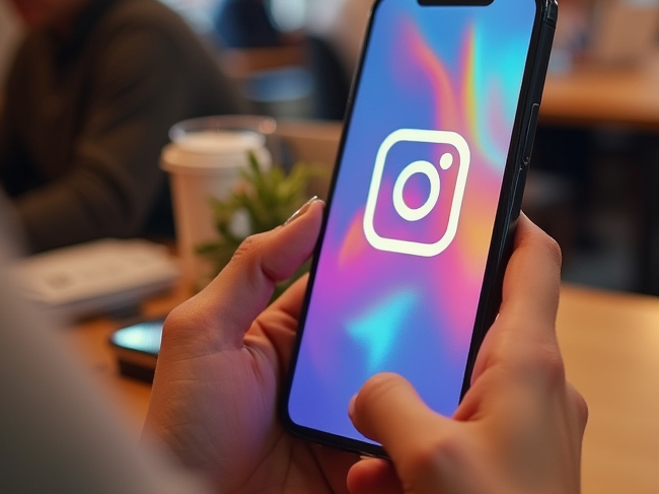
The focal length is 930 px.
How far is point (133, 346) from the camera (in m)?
0.89
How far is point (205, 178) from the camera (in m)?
1.05
